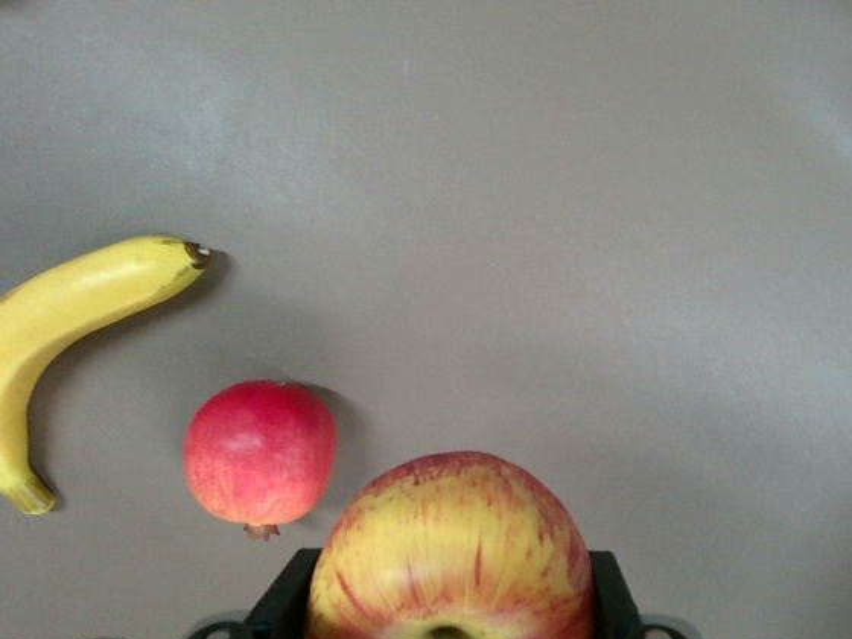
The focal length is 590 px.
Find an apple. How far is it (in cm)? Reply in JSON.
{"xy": [451, 619], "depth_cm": 12.6}
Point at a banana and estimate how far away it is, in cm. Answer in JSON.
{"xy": [113, 282], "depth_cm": 30.1}
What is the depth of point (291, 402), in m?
0.30
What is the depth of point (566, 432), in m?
0.36
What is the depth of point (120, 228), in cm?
33.1
